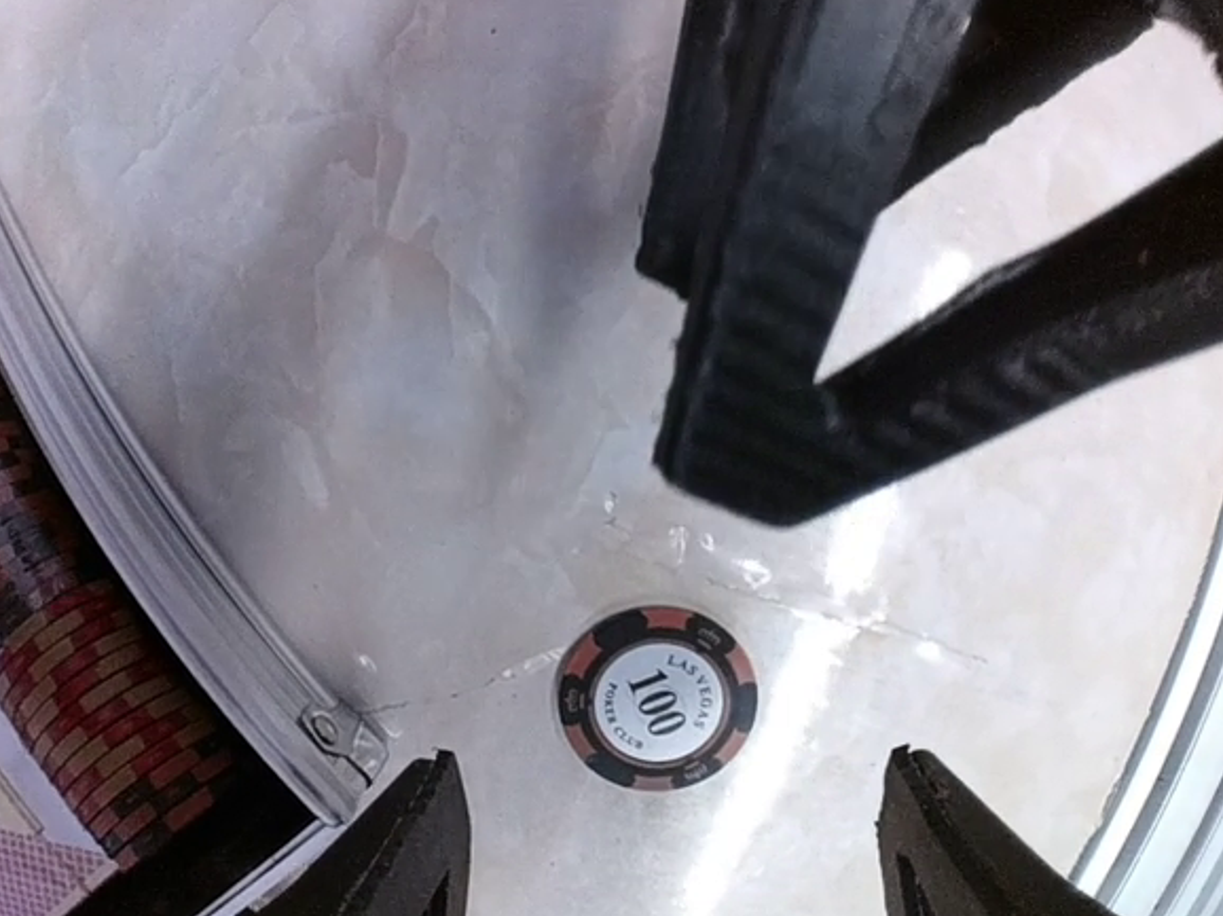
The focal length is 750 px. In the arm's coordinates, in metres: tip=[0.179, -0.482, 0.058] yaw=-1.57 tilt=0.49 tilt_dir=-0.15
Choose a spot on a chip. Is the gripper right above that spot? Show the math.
Chip: at (656, 688)
Going straight down, the gripper lands at: (649, 684)
Offset right in the picture: about 0.002 m
Offset up in the picture: about -0.001 m
Picture right, in the arm's axes = (cos(yaw), sin(yaw)) = (cos(-1.57), sin(-1.57)) = (0.001, -1.000)
Picture up, in the arm's axes = (-sin(yaw), cos(yaw)) = (1.000, 0.001)
Move = offset right * picture right + offset up * picture up = 0.002 * (0.001, -1.000) + (-0.001) * (1.000, 0.001) = (-0.001, -0.002) m
New position = tip + move = (0.179, -0.482) + (-0.001, -0.002) = (0.178, -0.484) m
Length of the move = sqrt((-0.001)^2 + (-0.002)^2) = 0.002 m
Lined up (within 0.02 m)? 0.002 < 0.02, so yes
